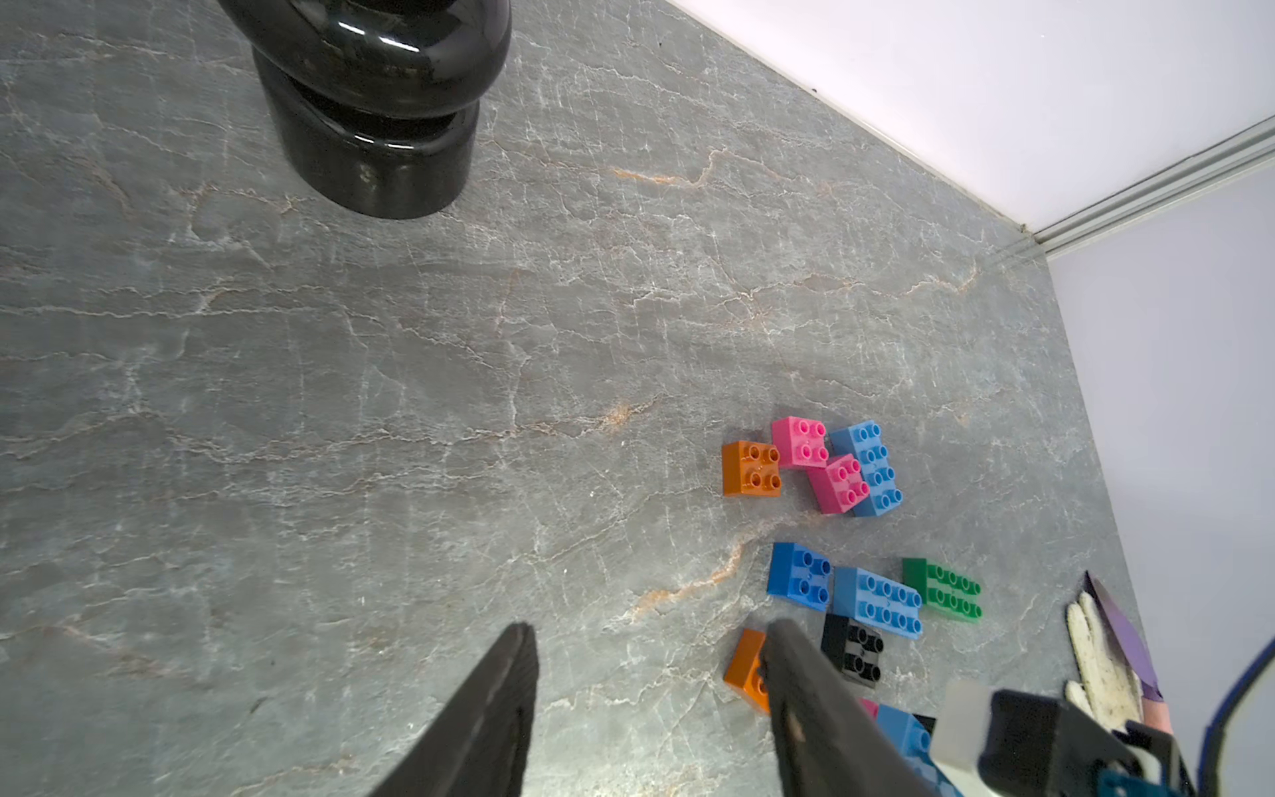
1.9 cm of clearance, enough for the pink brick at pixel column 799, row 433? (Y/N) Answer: N
